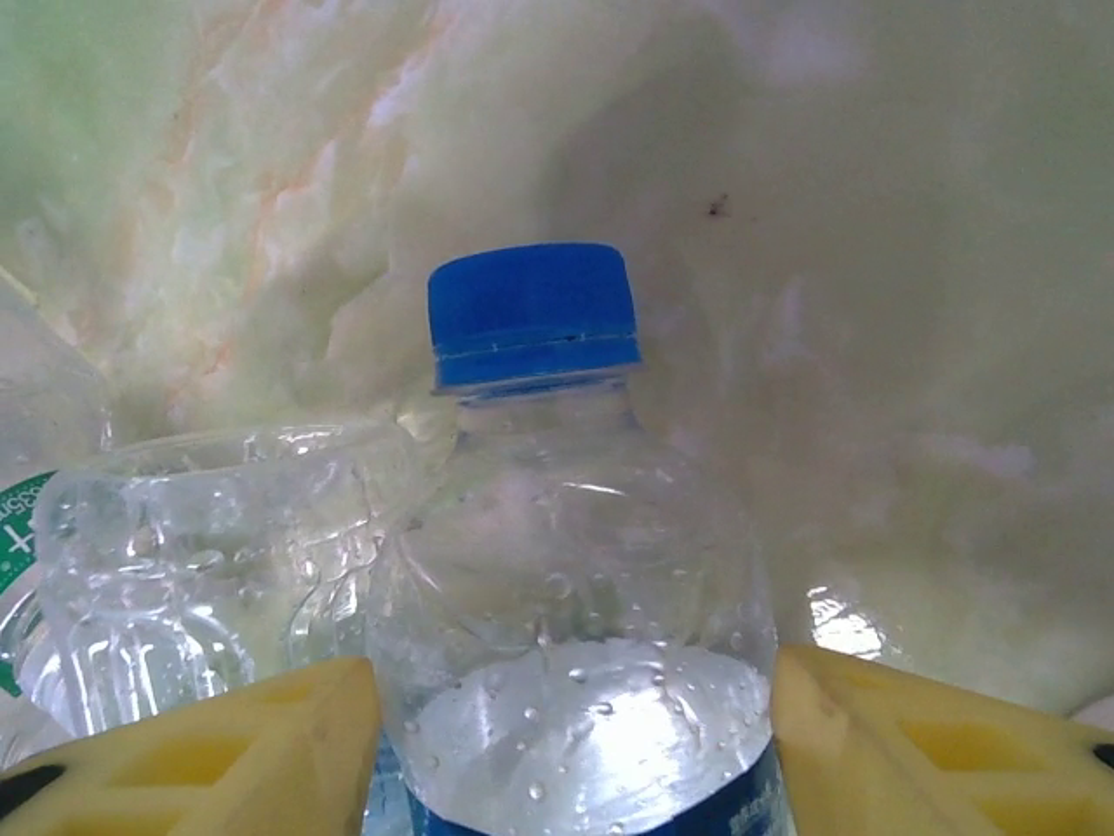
Q1. Cropping steadily from the left border, which object starts losing pixels first: the blue cap at (540, 309) or the bottle at (53, 392)?
A1. The bottle.

Q2. If the robot finishes with the bottle at (53, 392) and moves on to the blue cap at (540, 309), is its sideways motion in the image to the right or left?
A2. Right.

Q3. For the blue cap at (540, 309) and the bottle at (53, 392) to be equally far from the camera by moving only the bottle at (53, 392), should the bottle at (53, 392) go toward the camera or away from the camera?
A3. Toward the camera.

